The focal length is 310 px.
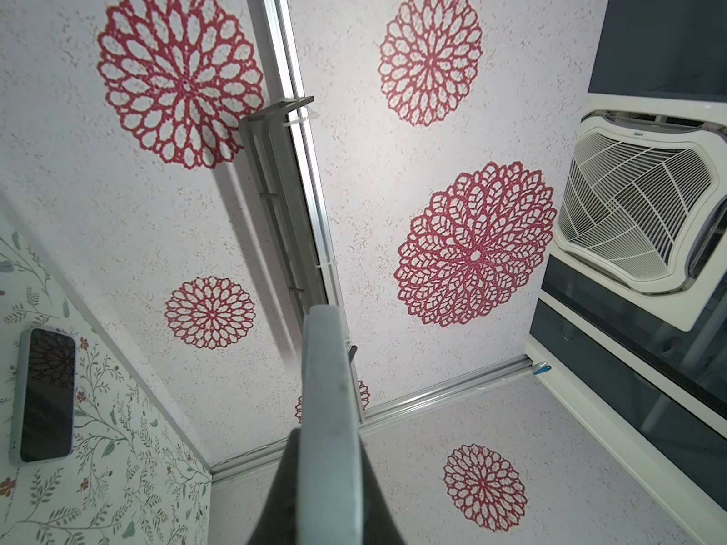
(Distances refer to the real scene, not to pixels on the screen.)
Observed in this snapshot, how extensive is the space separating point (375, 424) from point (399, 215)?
22.66 inches

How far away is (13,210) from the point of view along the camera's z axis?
360 millimetres

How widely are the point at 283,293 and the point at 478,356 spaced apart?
2.010ft

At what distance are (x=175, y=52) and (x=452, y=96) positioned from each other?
1.387ft

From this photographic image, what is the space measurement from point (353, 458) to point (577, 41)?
28.14 inches

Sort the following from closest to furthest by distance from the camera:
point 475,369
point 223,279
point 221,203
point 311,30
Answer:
1. point 311,30
2. point 221,203
3. point 223,279
4. point 475,369

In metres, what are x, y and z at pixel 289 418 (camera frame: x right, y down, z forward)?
(-0.206, 0.369, 0.809)

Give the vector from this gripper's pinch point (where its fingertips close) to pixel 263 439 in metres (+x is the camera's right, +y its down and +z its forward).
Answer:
(-0.267, 0.383, 0.724)

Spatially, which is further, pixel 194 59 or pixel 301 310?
pixel 301 310

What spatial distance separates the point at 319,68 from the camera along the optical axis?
44.0 cm

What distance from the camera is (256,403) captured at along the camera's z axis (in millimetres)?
744

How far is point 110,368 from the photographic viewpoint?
18.60 inches

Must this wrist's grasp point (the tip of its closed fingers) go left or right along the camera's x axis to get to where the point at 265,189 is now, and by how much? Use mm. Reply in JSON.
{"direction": "left", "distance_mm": 123}

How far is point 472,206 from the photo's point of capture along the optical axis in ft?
2.13

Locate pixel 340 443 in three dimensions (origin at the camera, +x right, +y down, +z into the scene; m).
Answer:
(-0.006, 0.035, 0.068)

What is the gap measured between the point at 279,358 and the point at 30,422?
432 millimetres

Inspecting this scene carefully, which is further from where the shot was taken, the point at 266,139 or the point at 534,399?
the point at 534,399

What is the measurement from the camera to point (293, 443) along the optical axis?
0.273 ft

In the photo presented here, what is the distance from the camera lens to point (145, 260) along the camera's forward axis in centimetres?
48.5

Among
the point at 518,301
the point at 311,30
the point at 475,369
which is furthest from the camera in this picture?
the point at 475,369

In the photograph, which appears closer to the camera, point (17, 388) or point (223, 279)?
point (17, 388)

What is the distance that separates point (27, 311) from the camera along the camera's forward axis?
1.125 feet

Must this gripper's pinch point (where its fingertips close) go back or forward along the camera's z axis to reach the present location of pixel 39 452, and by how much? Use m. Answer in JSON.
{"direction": "forward", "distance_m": 0.213}

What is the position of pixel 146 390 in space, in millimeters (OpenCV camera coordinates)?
(-439, 225, 568)

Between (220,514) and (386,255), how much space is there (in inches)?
28.95

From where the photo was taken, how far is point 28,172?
0.37m

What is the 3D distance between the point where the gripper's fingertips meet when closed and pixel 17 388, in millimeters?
447
